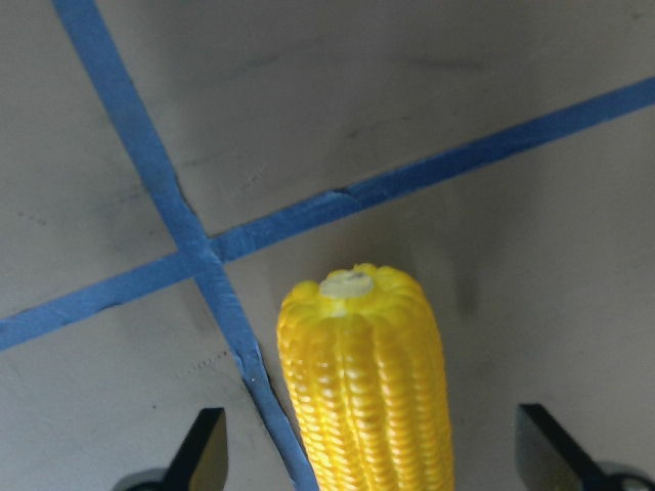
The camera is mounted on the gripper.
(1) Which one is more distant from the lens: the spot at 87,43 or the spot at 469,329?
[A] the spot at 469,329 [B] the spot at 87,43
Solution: A
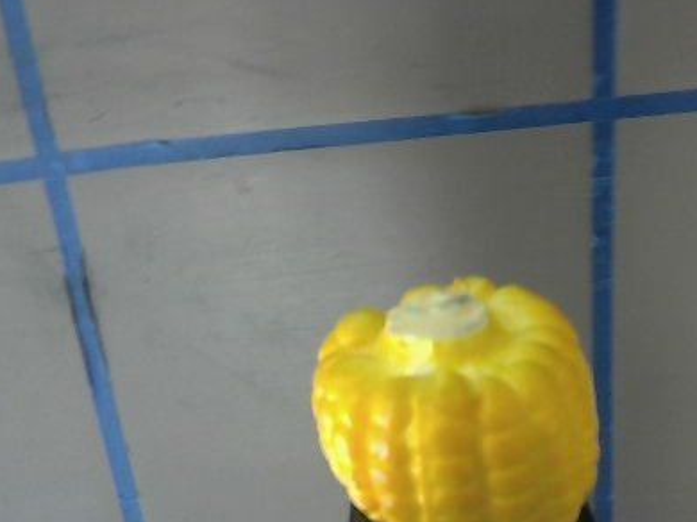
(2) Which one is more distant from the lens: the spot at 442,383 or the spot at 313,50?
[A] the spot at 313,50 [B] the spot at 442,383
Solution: A
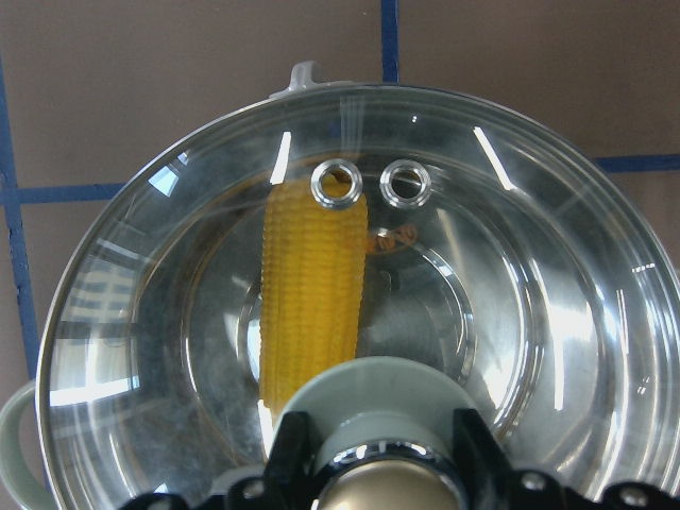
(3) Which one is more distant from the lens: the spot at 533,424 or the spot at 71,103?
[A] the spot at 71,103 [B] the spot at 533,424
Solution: A
